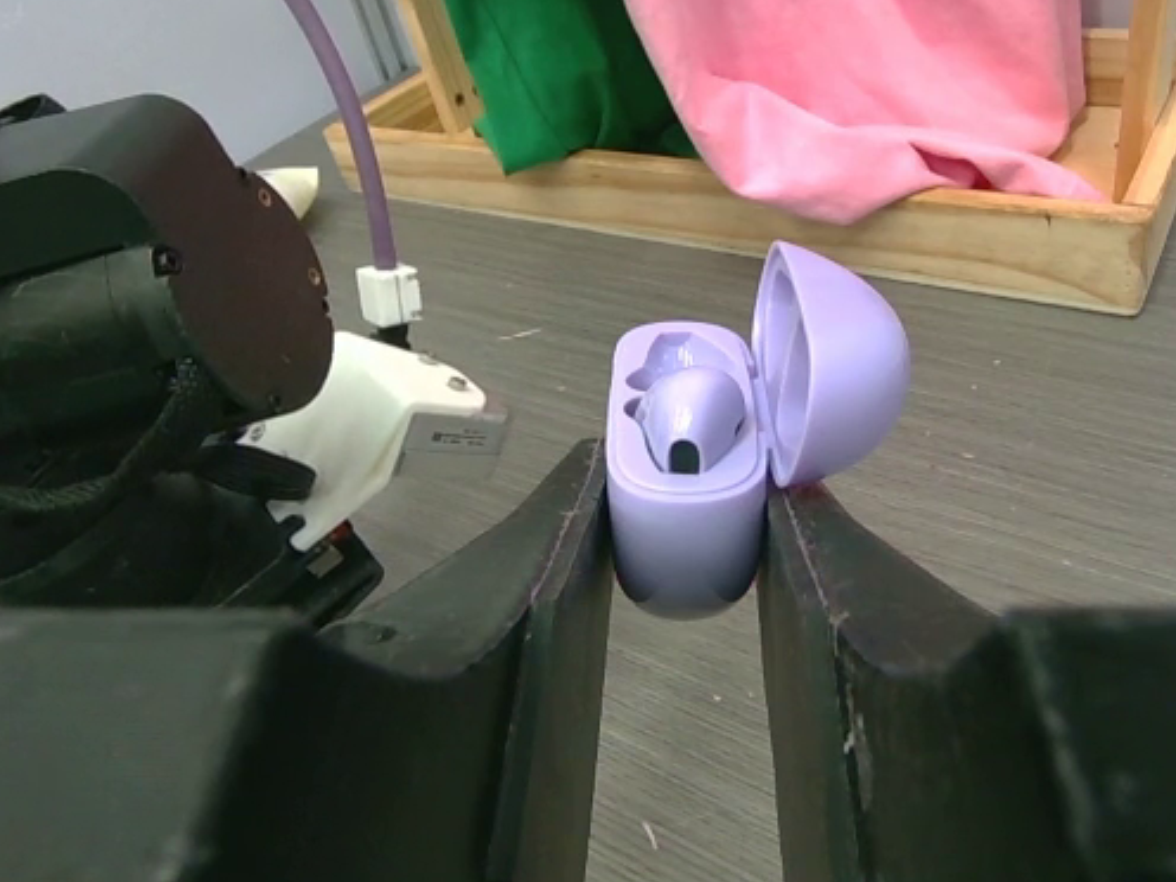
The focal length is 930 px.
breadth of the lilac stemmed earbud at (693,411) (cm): 1.3
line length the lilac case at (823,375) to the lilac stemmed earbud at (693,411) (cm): 1.7
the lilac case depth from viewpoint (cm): 10.7
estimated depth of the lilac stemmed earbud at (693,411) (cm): 11.4
